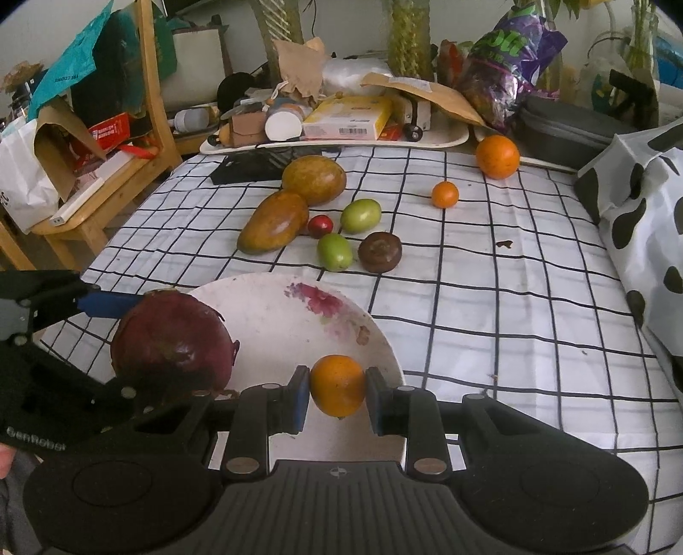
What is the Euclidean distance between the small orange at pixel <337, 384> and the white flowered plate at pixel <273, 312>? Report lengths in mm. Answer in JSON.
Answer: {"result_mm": 110}
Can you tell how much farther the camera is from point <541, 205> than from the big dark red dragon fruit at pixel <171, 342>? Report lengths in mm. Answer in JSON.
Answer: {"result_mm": 133}
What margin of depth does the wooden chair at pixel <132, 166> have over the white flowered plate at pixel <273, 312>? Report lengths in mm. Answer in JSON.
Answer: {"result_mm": 430}
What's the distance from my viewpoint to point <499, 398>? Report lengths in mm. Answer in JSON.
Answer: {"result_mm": 171}
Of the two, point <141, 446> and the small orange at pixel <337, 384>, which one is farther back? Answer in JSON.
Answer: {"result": "small orange at pixel <337, 384>"}
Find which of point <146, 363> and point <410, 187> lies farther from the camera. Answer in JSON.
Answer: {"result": "point <410, 187>"}
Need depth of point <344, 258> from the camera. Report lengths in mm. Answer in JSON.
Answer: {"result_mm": 246}
